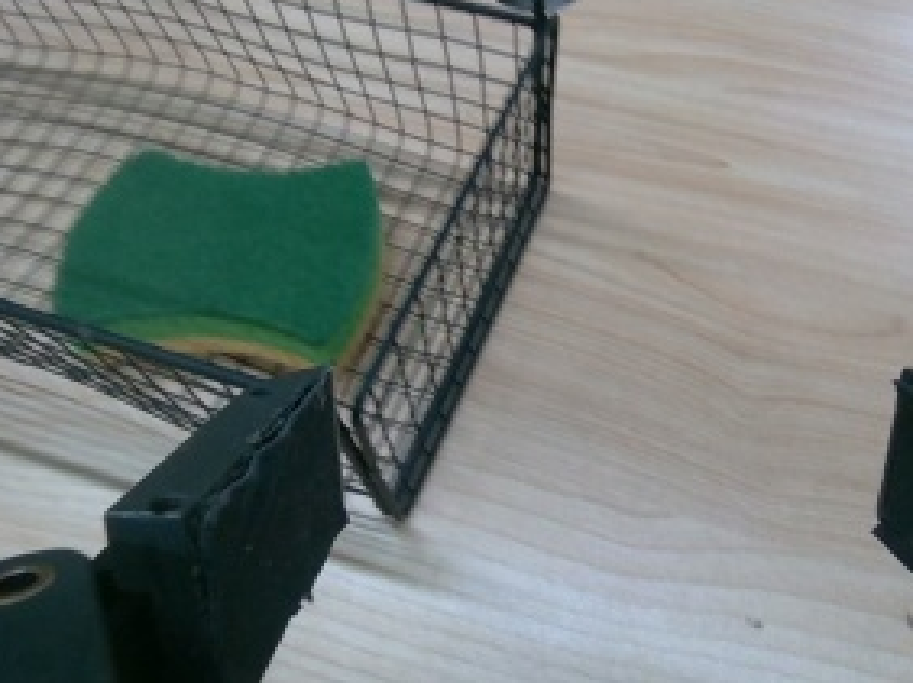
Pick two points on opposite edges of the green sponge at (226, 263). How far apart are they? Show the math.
True span ≈ 10.0 cm
Endpoints: (64, 258), (381, 269)
Span in pixels = √((381 - 64)² + (269 - 258)²) = 317 px
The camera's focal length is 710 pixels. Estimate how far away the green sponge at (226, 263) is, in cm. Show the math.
Depth = focal length · true span / span in pixels = 710 · 10.0 / 317 = 22.4 cm
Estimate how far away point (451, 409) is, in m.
0.23
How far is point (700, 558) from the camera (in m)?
0.21
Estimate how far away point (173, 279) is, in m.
0.22
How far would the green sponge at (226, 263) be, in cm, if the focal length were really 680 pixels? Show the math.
Depth = focal length · true span / span in pixels = 680 · 10.0 / 317 = 21.5 cm
